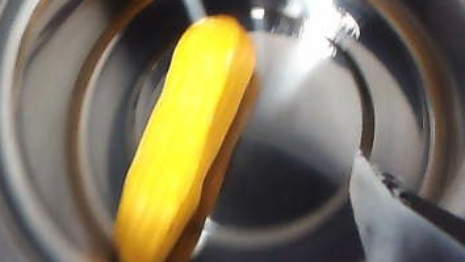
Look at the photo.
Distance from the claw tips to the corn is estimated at 0.158 meters.
